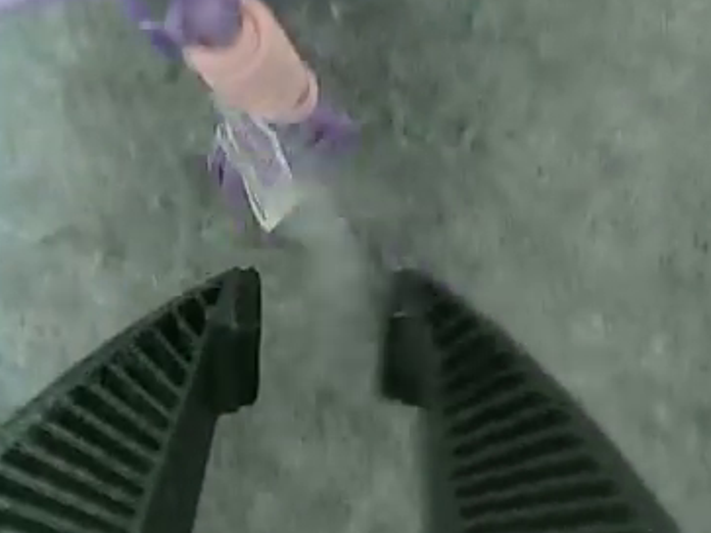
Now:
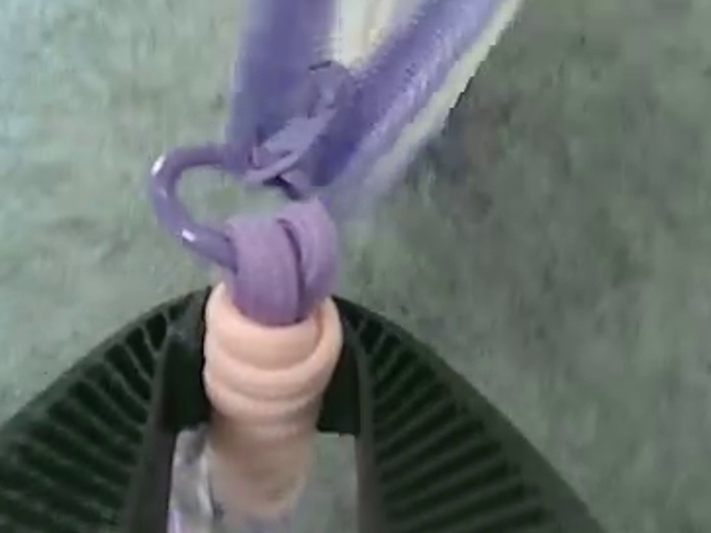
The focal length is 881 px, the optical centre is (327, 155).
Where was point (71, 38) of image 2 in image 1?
[10, 39]
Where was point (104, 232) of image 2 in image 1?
[96, 237]
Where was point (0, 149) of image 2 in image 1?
out of view
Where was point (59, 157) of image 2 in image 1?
[34, 170]
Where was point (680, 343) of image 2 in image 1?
[673, 230]
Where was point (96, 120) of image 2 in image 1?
[59, 123]
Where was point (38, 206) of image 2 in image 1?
[27, 224]
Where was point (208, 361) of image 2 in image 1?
moved
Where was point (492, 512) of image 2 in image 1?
on the gripper
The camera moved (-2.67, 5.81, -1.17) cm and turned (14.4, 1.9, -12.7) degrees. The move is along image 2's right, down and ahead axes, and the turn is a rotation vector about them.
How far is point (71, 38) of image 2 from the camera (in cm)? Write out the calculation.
Match in image 1: (10, 39)
Lens distortion: small
With the camera's turn undone = (10, 39) rotated by (-14.4, -1.9, 12.7) degrees = (-11, 189)
Parallax in y = 189 − 38 = 151 px
Pixels from centre = 189 − 155 = 34 px
Depth = (focal length × move down − pixels from centre × move ahead) / parallax = (881 × 5.81 − 34 × (-1.17)) / 151 = (5118.61 − (-39.78)) / 151 = 5158.39 / 151 = 34.2 cm
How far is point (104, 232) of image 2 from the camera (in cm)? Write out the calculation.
Match in image 1: (96, 237)
Lens distortion: small
With the camera's turn undone = (96, 237) rotated by (-14.4, -1.9, 12.7) degrees = (14, 410)
Parallax in y = 410 − 232 = 178 px
Pixels from centre = 410 − 155 = 255 px
Depth = (focal length × move down − pixels from centre × move ahead) / parallax = (881 × 5.81 − 255 × (-1.17)) / 178 = (5118.61 − (-298.35)) / 178 = 5416.96 / 178 = 30.4 cm
